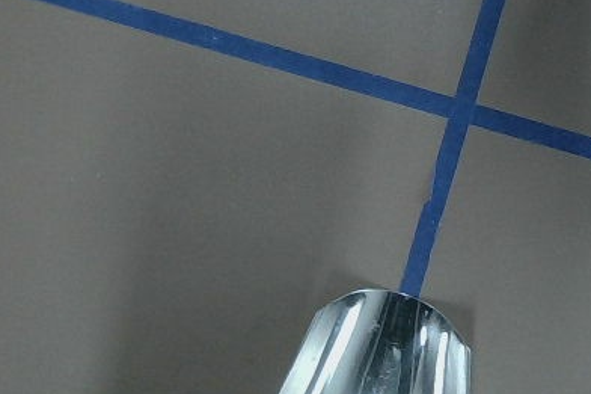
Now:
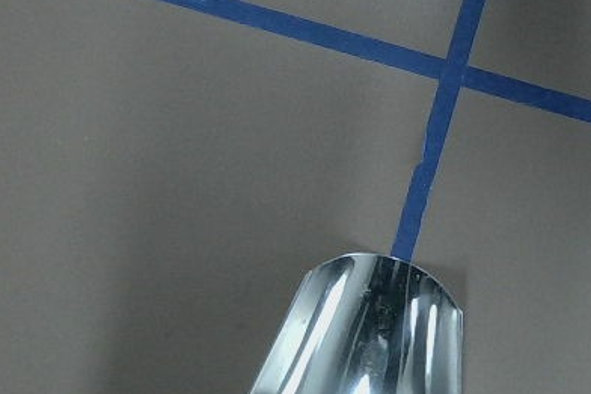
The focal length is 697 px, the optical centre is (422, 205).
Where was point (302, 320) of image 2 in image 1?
[313, 356]
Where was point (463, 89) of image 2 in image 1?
[471, 127]
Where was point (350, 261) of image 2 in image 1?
[361, 297]
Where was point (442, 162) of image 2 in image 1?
[450, 198]
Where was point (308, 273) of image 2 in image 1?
[320, 310]
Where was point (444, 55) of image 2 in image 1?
[452, 93]
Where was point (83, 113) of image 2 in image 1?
[96, 150]
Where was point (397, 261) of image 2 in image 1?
[406, 297]
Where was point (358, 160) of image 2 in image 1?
[367, 197]
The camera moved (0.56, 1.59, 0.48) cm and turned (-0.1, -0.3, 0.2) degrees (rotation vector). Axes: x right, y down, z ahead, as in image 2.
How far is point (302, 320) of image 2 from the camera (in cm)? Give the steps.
Same point in image 1: (313, 356)
Lens distortion: small
Corrected for the turn = (313, 356) rotated by (0.1, 0.3, -0.2) degrees = (317, 355)
Disparity in y = 355 - 320 = 35 px
Pixels from centre = 355 - 205 = 150 px
Depth = (focal length · move down - pixels from centre · move ahead) / disparity = (697 · 1.59 - 150 · 0.48) / 35 = (1108.23 - 72) / 35 = 1036.23 / 35 = 29.6 cm
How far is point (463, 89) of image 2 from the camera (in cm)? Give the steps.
Same point in image 1: (471, 127)
Lens distortion: small
Corrected for the turn = (471, 127) rotated by (0.1, 0.3, -0.2) degrees = (474, 126)
Disparity in y = 126 - 89 = 37 px
Pixels from centre = 126 - 205 = -79 px
Depth = (focal length · move down - pixels from centre · move ahead) / disparity = (697 · 1.59 - (-79) · 0.48) / 37 = (1108.23 - (-37.92)) / 37 = 1146.15 / 37 = 31.0 cm
